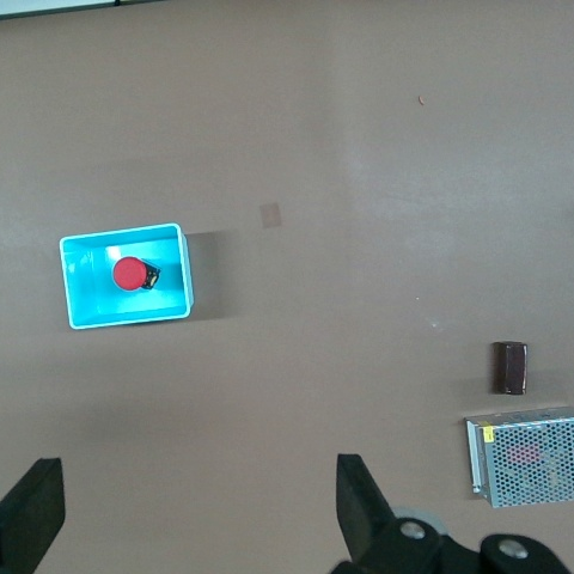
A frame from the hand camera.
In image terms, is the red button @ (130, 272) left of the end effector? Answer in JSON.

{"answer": true}

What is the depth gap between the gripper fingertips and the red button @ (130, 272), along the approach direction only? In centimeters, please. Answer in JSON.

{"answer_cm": 36.3}

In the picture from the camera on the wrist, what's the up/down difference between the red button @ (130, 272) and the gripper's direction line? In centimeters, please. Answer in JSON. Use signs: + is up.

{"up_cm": 5.3}

